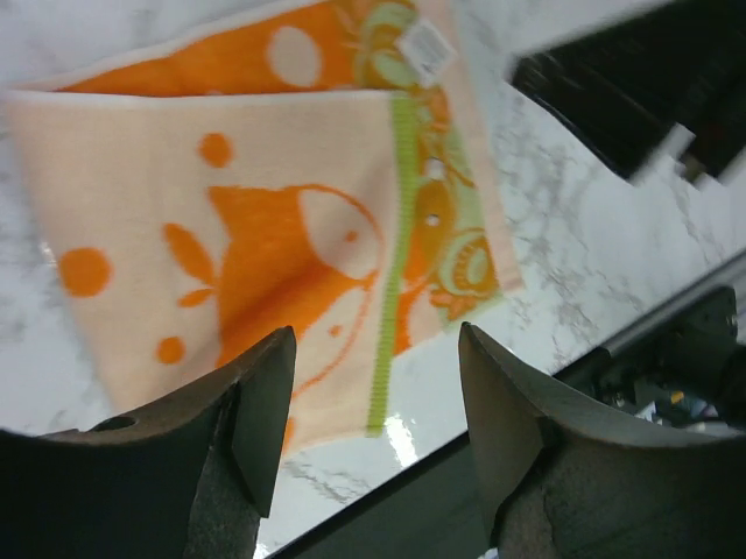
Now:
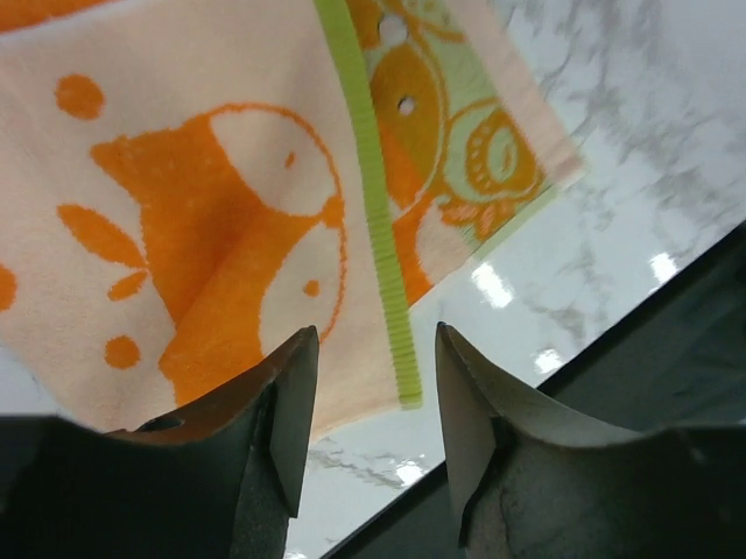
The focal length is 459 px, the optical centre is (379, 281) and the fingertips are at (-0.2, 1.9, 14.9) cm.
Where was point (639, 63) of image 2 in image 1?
[564, 229]
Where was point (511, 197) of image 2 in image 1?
[475, 295]
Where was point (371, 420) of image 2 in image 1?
[340, 442]
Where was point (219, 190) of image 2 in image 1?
[289, 243]
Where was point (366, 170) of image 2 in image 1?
[396, 256]
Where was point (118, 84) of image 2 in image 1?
[246, 149]
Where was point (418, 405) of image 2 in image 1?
[377, 435]
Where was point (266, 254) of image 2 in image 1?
[310, 298]
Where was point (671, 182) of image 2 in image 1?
[567, 308]
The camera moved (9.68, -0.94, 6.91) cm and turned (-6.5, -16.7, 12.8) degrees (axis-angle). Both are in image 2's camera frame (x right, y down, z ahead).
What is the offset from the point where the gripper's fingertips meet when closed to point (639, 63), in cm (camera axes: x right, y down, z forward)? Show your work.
In image 1: (564, 229)
Lens distortion: small
Corrected for the turn = (564, 229) rotated by (6.5, 16.7, -12.8) degrees = (726, 95)
Shift in x = 726 - 639 = 87 px
Pixels from centre = 726 - 379 = 347 px
Depth = (focal length * move right - pixels from centre * move ahead) / shift = (459 * 9.68 - 347 * 6.91) / 87 = (4443.12 - 2397.77) / 87 = 2045.35 / 87 = 23.5 cm
Right of the camera: about 13.5 cm
Down from the camera: about -11.3 cm
Offset = (right, down, depth) - fingertips = (13.5, -11.3, 23.5) - (-0.2, 1.9, 14.9) = (13.7, -13.2, 8.6) cm
Between the fingers? no
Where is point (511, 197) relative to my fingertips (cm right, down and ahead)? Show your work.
In image 1: (475, 295)
Lens distortion: small
Corrected for the turn = (475, 295) rotated by (6.5, 16.7, -12.8) degrees = (623, 201)
Shift in x = 623 - 511 = 112 px
Pixels from centre = 623 - 379 = 244 px
Depth = (focal length * move right - pixels from centre * move ahead) / shift = (459 * 9.68 - 244 * 6.91) / 112 = (4443.12 - 1686.04) / 112 = 2757.08 / 112 = 24.6 cm
Right of the camera = (x - centre x) * depth / focal length = (511 - 379) * 24.6 / 459 = 7.1 cm
Down from the camera = (y - centre y) * depth / focal length = (197 - 281) * 24.6 / 459 = -4.5 cm
Offset = (right, down, depth) - fingertips = (7.1, -4.5, 24.6) - (-0.2, 1.9, 14.9) = (7.3, -6.4, 9.7) cm
Between the fingers? no
